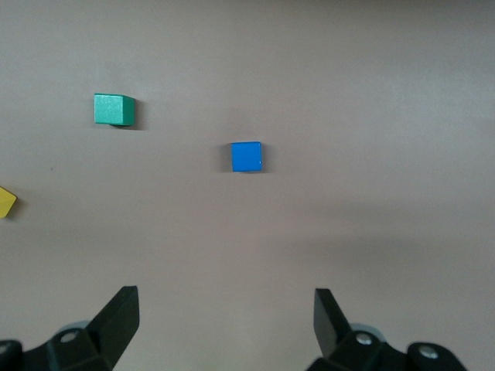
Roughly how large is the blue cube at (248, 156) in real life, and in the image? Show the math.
Real span ≈ 5.1 cm
Edges: (231, 157), (261, 156)
Span in the image = sqrt((261 - 231)^2 + (157 - 156)^2) = 30 px
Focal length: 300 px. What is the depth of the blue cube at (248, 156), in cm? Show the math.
Depth = focal length * real span / span in the image = 300 * 5.1 / 30 = 51.0 cm
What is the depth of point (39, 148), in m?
0.559
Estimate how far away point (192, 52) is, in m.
0.531
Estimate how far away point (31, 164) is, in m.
0.564
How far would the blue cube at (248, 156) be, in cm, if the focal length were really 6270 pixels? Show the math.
Depth = focal length * real span / span in the image = 6270 * 5.1 / 30 = 1065.9 cm
